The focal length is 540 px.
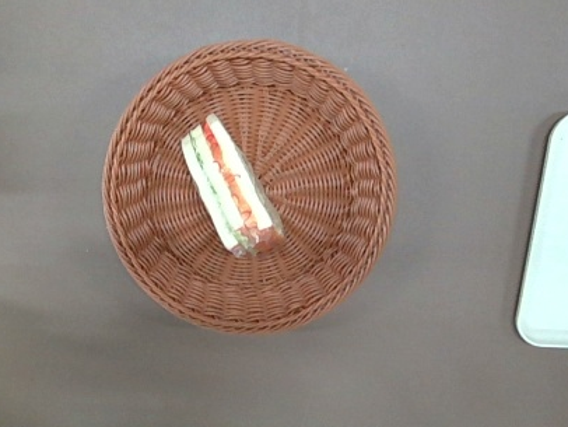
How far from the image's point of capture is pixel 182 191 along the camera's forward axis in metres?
0.581

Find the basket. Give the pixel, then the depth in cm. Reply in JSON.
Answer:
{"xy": [328, 175], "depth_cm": 58.8}

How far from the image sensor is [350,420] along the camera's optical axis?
65.2 centimetres

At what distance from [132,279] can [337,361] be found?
260 millimetres

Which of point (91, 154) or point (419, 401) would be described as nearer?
point (91, 154)

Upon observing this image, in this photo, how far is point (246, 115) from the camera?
0.573 m

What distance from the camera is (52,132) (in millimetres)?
575

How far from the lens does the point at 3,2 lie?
553mm

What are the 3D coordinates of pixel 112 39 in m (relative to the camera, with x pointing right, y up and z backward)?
(-0.179, 0.179, -0.567)

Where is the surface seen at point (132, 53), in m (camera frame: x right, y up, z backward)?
(-0.159, 0.166, -0.570)

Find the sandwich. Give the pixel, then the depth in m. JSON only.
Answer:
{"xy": [230, 184], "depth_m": 0.500}

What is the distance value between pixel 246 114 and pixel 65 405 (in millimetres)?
408

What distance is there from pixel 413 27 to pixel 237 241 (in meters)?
0.298

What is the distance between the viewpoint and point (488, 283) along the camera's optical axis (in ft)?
2.090

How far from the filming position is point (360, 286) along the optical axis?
626mm

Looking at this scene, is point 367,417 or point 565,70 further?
point 367,417

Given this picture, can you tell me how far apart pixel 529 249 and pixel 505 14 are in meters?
0.249

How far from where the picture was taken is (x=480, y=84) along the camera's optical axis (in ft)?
1.977

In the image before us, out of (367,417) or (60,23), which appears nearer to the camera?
(60,23)
